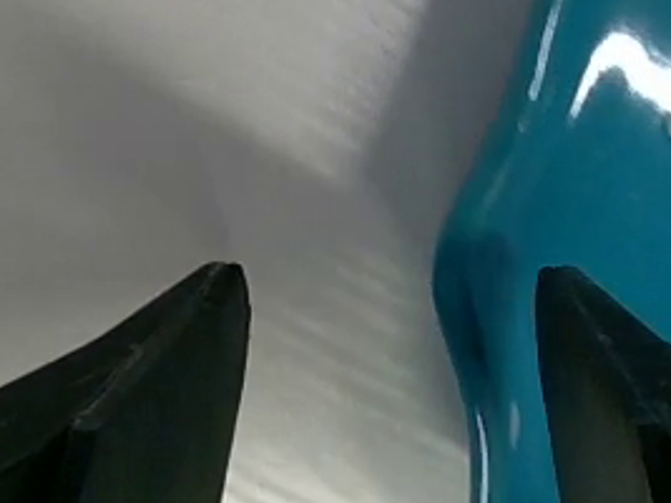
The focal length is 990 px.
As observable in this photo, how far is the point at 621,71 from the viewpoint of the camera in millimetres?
153

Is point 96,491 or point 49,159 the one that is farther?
point 49,159

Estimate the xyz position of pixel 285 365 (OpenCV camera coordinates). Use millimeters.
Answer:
(-8, 19, 165)

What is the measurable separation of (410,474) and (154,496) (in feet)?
0.254

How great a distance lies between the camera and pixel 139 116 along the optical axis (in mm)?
149

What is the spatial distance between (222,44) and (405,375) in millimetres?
64

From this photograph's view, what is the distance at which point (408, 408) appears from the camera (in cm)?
17.2

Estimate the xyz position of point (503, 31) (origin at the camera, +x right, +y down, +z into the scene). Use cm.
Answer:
(2.7, -3.5, 15.4)

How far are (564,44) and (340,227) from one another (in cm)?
4.6

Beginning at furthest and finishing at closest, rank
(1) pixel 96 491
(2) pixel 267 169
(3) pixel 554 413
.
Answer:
(2) pixel 267 169
(3) pixel 554 413
(1) pixel 96 491

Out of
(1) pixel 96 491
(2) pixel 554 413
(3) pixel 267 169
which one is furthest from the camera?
(3) pixel 267 169

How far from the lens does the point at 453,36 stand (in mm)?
153

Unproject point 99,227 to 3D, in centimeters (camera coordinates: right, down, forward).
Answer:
(-3.5, -0.4, 15.3)

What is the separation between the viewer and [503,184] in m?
0.154

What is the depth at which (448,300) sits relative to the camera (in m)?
0.156

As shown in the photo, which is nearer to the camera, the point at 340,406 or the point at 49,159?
the point at 49,159

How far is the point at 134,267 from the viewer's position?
0.155m

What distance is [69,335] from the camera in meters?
0.157

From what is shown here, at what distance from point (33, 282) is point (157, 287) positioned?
1.8cm

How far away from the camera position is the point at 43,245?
152 millimetres

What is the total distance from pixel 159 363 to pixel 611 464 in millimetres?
48

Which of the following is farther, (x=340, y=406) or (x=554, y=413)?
(x=340, y=406)

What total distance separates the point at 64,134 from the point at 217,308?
3.7 centimetres
